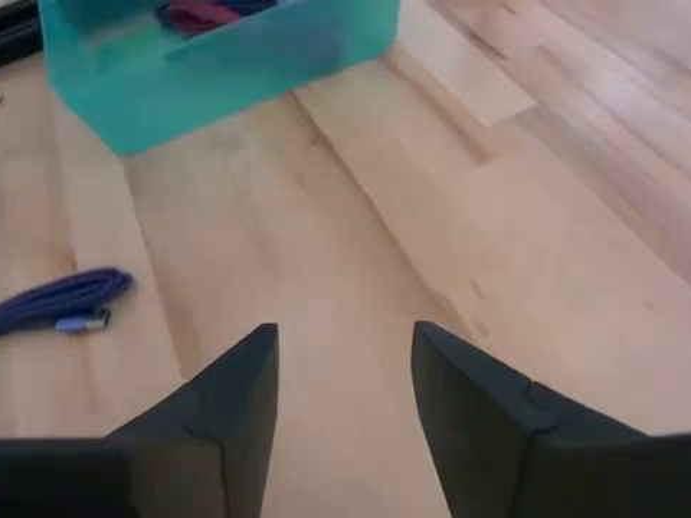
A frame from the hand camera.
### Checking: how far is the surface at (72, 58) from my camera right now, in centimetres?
Close to 34.1 cm.

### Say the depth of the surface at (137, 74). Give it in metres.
Looks like 0.288 m.

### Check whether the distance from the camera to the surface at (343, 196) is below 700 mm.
yes

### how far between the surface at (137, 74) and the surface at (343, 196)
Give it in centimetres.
Straight line: 15.3 cm.

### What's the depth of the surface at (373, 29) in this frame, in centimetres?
Estimated at 34.6 cm.

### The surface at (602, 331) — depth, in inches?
The depth is 9.3 in.

